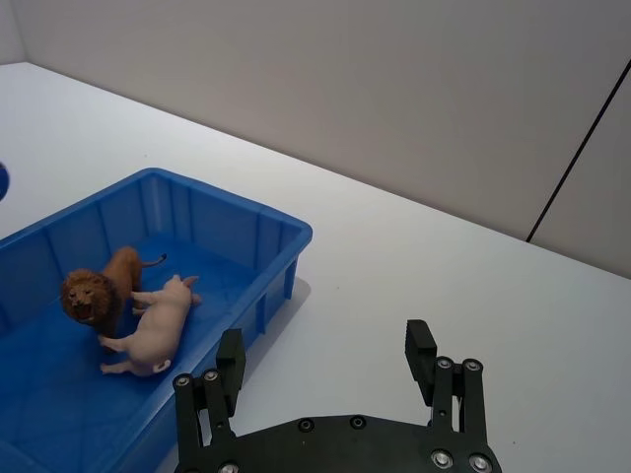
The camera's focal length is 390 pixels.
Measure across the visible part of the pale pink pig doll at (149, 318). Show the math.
Real size ≈ 7.6 cm
Endpoints: (125, 371), (167, 281)
Size in the image = sqrt((167 - 125)^2 + (371 - 281)^2) = 99 px
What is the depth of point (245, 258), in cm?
37.6
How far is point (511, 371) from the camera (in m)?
0.33
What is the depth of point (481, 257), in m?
0.46
